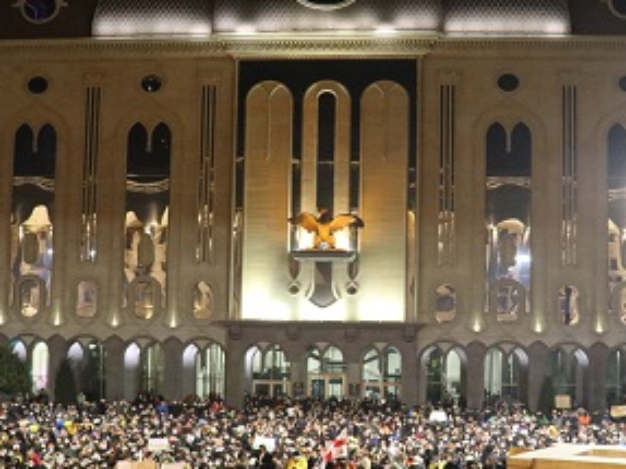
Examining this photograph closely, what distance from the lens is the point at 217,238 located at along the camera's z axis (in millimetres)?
62204

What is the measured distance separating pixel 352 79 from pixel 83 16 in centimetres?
1419

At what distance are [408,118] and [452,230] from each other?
5.72 meters

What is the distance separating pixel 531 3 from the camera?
61424mm

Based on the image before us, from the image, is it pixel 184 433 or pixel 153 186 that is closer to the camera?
pixel 184 433

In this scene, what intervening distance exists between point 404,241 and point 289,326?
6.85 metres

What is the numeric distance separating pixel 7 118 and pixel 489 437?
3605cm

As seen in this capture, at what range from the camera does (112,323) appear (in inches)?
2448

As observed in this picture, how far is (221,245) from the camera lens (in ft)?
204

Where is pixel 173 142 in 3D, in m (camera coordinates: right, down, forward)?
(-6.82, -4.46, 62.93)

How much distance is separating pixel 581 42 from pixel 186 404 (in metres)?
25.5

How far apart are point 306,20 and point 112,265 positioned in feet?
49.5

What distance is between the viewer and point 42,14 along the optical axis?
65.1 m

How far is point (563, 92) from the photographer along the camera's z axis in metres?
61.3

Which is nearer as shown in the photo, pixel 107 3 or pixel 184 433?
pixel 184 433

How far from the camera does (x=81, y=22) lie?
6464 centimetres

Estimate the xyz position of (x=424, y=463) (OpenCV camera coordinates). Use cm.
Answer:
(259, 532, 2949)

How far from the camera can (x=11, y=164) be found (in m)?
64.0

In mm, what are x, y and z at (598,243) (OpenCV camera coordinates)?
(13520, 413, 60367)

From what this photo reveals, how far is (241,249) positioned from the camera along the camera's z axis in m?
62.0

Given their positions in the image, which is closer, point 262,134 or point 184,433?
point 184,433
